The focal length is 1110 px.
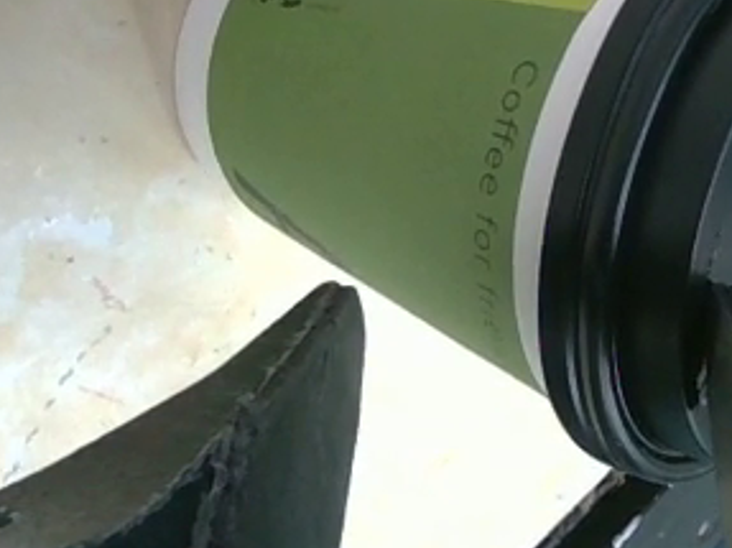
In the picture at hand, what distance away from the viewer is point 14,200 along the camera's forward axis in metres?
0.202

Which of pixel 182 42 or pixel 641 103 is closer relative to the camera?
pixel 641 103

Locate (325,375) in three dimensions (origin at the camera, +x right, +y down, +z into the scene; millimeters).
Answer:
(-4, 10, 120)

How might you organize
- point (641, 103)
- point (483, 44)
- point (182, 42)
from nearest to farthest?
point (641, 103) < point (483, 44) < point (182, 42)

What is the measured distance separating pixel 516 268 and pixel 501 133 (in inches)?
0.71

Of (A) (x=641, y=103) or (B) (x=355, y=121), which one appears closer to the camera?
(A) (x=641, y=103)

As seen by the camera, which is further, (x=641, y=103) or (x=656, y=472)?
(x=656, y=472)

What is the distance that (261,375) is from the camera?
11.0 centimetres

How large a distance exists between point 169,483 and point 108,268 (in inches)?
5.50

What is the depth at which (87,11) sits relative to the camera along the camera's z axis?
0.199 meters

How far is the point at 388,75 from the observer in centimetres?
16.5

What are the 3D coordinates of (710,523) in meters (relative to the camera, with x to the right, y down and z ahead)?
(0.145, 0.105, 0.460)

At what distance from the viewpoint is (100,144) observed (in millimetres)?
209

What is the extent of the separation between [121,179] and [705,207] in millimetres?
123

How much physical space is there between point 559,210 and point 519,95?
0.71 inches

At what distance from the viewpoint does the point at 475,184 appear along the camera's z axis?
0.148 m

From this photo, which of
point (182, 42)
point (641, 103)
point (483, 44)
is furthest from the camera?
point (182, 42)

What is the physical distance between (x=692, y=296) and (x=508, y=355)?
0.029 m

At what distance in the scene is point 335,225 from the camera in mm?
181

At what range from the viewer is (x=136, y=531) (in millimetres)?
72

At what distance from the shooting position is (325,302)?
13.8cm

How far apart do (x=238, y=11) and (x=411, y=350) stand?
0.120m

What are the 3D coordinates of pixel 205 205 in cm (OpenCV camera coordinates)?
(-3.2, -1.4, 23.1)
